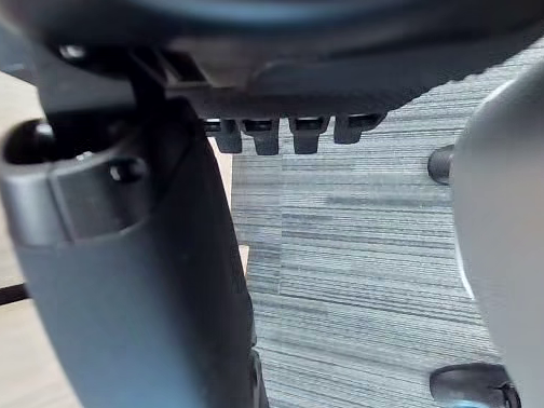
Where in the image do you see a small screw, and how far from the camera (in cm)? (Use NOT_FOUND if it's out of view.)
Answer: <122, 170>, 5 centimetres
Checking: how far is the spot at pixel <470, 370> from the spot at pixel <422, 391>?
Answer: Just about 9 centimetres.
